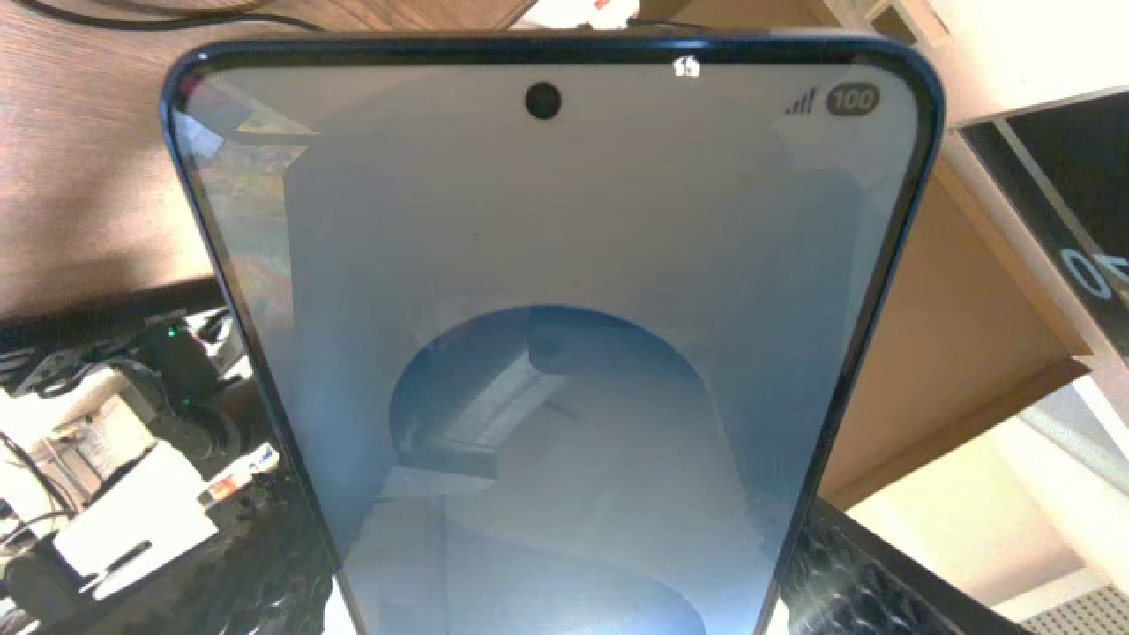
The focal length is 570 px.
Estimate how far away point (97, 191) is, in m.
0.341
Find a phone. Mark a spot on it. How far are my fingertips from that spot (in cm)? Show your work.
Where the fingertips would meet: pixel (560, 520), depth ≈ 9.5 cm
Phone: pixel (554, 231), depth ≈ 6.1 cm
Ahead = object depth − fingertip depth = 6.1 − 9.5 = -3.4 cm
Right of the fingertips ≈ 0.0 cm
Down from the fingertips ≈ -4.3 cm
Distance = √(ahead² + right² + down²) = √((-3.4)² + 0.0² + (-4.3)²) = 5.5 cm
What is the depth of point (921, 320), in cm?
86.7
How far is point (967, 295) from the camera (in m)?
0.852
